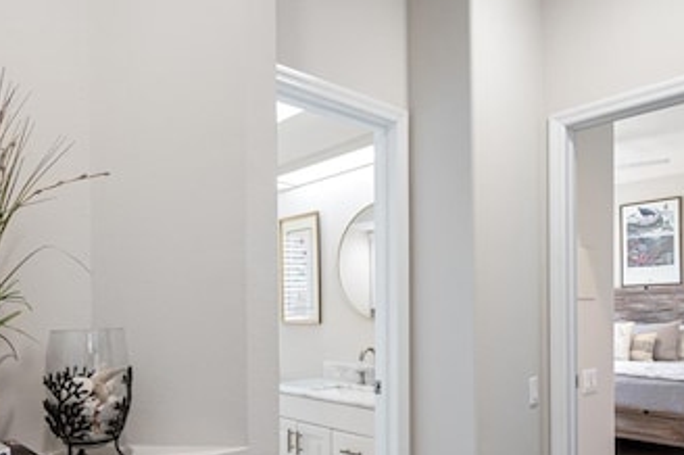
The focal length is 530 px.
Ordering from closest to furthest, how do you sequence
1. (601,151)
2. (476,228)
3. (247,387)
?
(247,387)
(476,228)
(601,151)

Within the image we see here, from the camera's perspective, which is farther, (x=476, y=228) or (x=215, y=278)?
(x=476, y=228)

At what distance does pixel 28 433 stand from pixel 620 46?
261cm

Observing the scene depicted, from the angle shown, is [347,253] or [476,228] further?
[347,253]

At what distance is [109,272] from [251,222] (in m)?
0.41

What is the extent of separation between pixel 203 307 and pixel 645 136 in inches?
193

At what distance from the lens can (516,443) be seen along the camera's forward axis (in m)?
2.31

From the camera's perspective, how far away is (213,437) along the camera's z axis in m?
1.27

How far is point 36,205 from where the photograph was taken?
127 centimetres

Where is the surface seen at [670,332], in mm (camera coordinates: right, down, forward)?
(3137, 1110, 5867)

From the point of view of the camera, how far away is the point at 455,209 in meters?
2.27

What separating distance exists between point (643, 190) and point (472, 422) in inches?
218

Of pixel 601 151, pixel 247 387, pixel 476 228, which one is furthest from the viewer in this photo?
pixel 601 151

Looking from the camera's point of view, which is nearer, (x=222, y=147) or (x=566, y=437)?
(x=222, y=147)

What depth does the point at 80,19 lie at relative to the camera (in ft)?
4.74

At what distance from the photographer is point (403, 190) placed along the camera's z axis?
7.90 ft

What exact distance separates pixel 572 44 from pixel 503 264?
3.33 feet

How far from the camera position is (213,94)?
55.5 inches

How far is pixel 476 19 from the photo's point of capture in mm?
2353

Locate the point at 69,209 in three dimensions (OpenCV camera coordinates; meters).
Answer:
(-0.74, -0.05, 1.34)

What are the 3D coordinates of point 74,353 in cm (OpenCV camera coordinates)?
(-63, 29, 112)

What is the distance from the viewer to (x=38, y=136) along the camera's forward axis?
1307 mm

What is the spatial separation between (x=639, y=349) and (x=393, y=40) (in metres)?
4.70
